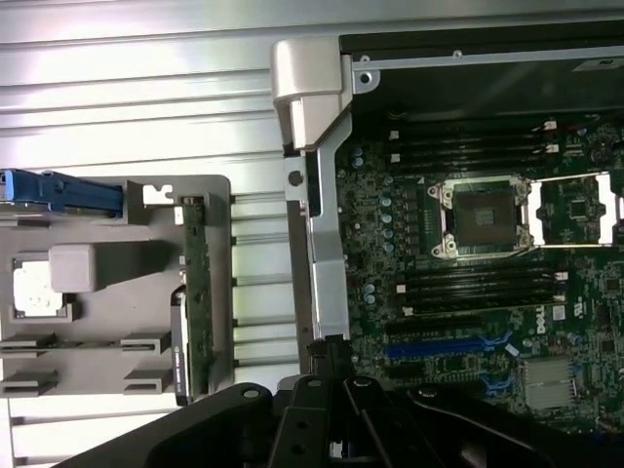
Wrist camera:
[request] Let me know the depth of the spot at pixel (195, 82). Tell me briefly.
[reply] Estimated at 0.365 m.
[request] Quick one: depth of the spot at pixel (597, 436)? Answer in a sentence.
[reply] I'd estimate 0.363 m.
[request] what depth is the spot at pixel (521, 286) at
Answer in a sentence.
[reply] It's roughly 0.354 m from the lens.
